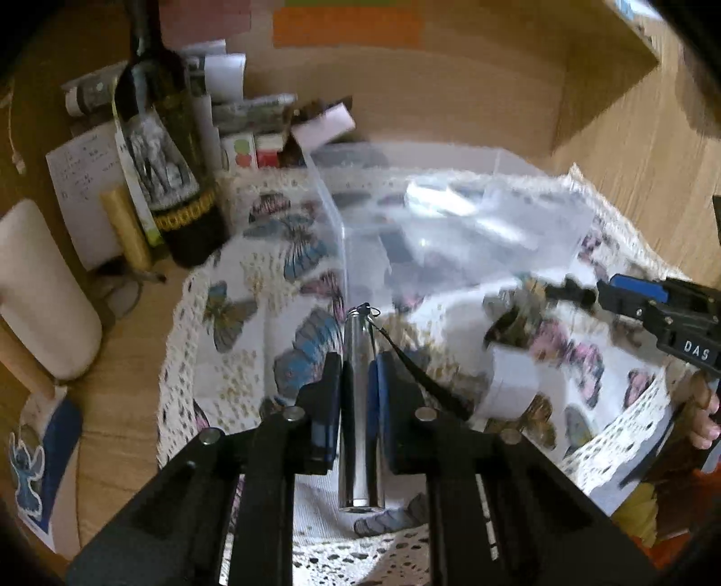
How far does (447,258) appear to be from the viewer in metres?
0.18

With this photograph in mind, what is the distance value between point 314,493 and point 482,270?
0.19 meters

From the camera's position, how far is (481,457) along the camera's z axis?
0.06 metres

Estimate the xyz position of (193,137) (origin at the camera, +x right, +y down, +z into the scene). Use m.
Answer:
(-0.140, -0.129, 0.174)

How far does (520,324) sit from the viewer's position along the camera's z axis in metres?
0.16

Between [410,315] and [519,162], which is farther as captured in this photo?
[519,162]

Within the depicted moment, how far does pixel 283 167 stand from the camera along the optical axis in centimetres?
28.1

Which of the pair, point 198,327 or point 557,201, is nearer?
point 198,327

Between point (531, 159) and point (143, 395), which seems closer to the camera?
point (143, 395)

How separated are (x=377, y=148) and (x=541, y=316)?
22.5 centimetres

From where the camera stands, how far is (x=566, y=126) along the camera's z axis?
35.6 cm

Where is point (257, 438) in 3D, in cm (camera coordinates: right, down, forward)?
(-2.8, 4.1, 6.5)

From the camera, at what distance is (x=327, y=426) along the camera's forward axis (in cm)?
7.5

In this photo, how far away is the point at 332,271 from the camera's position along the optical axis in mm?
224

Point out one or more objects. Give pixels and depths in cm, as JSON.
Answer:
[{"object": "butterfly cloth", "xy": [253, 325], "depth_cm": 18.3}, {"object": "wine bottle", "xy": [171, 149], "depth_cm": 16.0}, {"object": "silver metal cylinder", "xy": [359, 406], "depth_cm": 9.6}]

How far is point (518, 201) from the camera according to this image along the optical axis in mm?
297

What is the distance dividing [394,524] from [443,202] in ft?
0.88

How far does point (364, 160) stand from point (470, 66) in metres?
0.27
